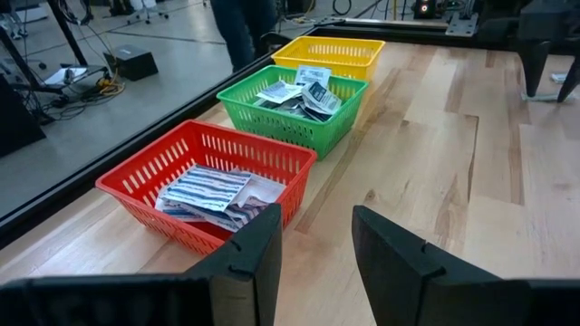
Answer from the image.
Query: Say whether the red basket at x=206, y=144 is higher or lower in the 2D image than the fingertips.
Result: Higher.
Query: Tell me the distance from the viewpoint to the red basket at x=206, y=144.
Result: 310 millimeters.
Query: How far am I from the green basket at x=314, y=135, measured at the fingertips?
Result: 210 millimeters.
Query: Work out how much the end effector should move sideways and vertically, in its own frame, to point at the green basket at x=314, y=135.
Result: Right by 13 millimeters, down by 21 millimeters.
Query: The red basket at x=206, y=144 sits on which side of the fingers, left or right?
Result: Left.
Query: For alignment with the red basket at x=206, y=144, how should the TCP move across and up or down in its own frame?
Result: Left by 102 millimeters, down by 29 millimeters.
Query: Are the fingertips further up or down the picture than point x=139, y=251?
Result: Up.
